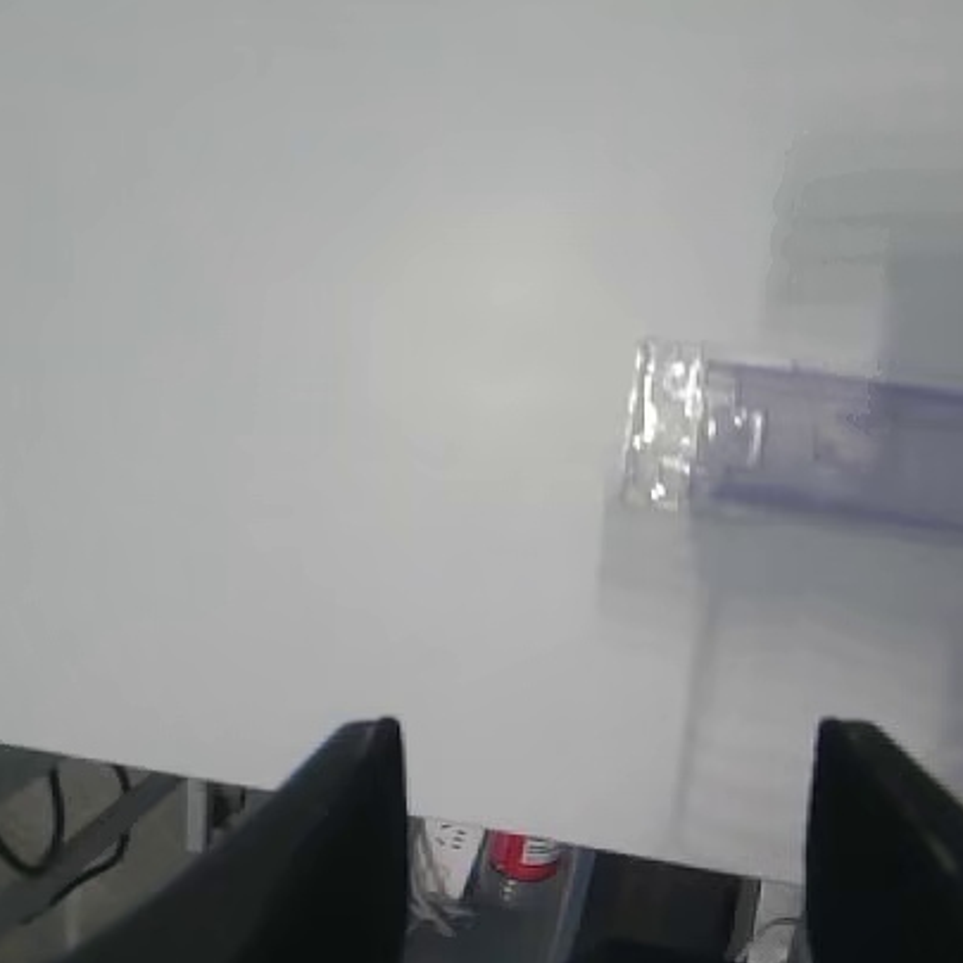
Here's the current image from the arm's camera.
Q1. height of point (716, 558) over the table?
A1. 0.000 m

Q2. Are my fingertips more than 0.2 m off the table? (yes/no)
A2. No

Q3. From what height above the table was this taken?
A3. 0.277 m

